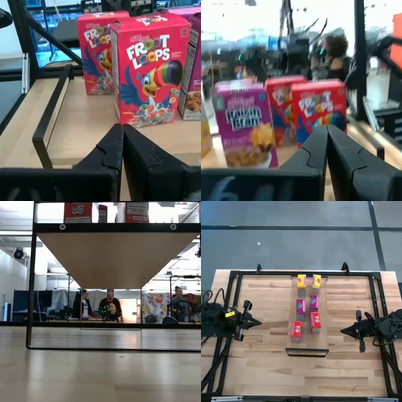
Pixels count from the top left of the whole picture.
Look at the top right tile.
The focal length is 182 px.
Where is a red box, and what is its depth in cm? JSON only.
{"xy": [318, 106], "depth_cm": 25.2}
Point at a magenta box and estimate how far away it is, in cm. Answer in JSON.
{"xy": [244, 131], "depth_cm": 26.3}
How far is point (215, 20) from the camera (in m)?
4.20
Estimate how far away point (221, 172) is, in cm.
3.4
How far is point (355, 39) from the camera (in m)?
0.74
